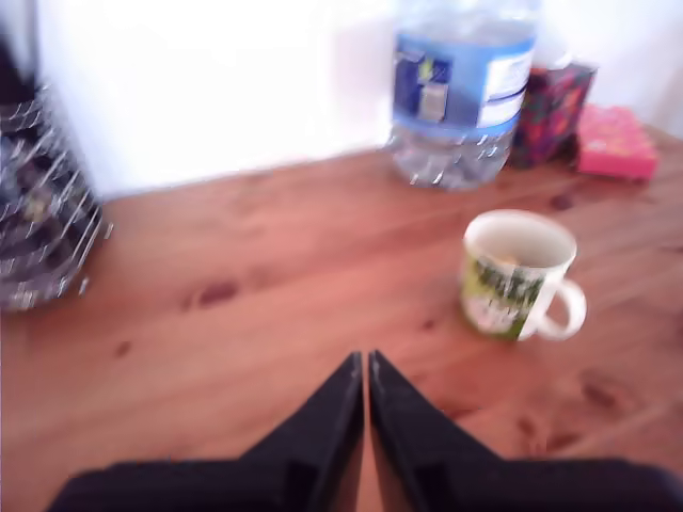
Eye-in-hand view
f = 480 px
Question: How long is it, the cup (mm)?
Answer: 107

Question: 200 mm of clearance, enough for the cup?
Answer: Yes.

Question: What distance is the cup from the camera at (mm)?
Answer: 421

